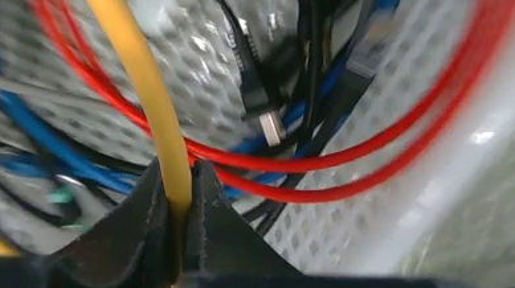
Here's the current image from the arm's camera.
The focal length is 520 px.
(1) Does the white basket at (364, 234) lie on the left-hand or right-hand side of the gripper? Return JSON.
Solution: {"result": "right"}
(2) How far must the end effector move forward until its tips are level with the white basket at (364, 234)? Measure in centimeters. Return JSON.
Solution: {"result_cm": 1.1}
